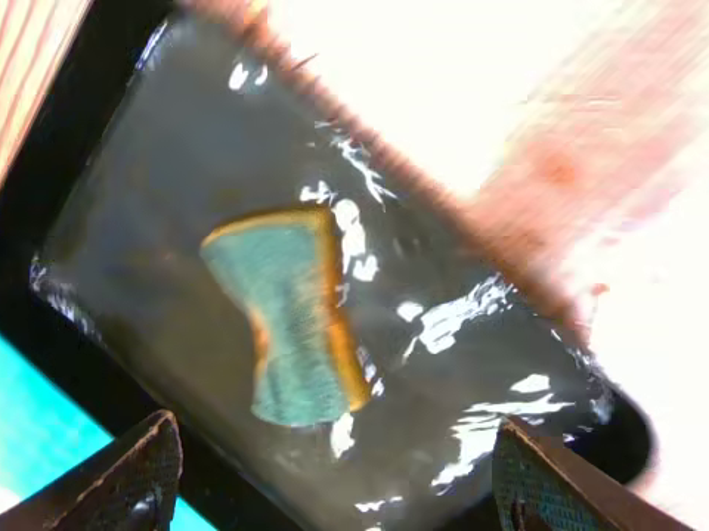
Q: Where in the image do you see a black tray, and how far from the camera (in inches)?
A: column 133, row 193, 9.1 inches
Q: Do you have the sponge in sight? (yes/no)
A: yes
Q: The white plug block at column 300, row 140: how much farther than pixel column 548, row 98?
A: can't see any white plug block
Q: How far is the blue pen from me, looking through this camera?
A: blue pen not found
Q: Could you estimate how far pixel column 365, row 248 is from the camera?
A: 8.5 inches
